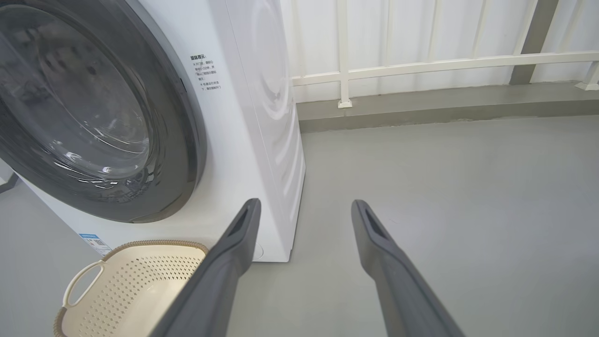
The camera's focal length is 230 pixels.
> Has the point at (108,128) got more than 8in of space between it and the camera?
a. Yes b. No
a. Yes
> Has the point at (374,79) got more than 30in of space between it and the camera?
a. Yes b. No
a. Yes
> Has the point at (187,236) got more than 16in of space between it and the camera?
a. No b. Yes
b. Yes
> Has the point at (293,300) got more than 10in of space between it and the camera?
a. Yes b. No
a. Yes
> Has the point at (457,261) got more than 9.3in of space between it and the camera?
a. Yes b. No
a. Yes
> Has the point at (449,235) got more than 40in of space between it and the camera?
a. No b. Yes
a. No
